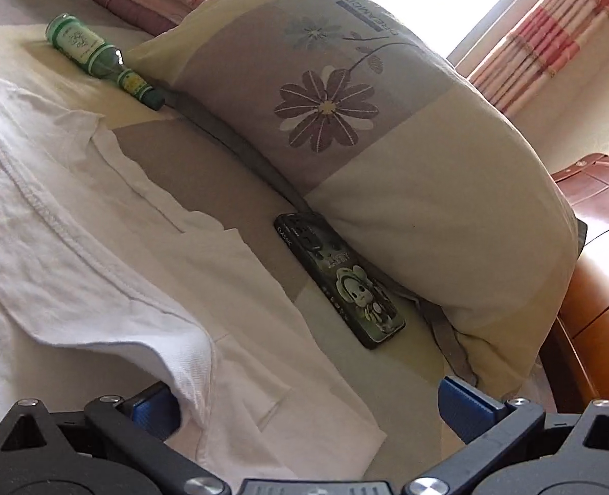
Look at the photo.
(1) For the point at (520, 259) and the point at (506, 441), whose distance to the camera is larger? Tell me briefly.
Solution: The point at (520, 259), by depth.
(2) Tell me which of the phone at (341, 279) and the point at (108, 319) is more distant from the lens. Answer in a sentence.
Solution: That's the phone at (341, 279).
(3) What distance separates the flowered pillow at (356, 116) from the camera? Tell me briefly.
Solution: 38.9 cm.
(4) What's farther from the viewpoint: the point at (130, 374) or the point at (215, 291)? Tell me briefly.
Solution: Farther: the point at (215, 291)
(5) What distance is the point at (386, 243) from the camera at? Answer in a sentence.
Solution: I'd say 39.4 cm.
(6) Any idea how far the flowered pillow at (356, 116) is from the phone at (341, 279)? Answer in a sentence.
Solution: I'd say 17.5 cm.
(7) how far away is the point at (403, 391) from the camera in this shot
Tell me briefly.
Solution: Somewhere near 30.2 cm.
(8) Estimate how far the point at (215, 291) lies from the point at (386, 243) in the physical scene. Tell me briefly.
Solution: 20.6 cm
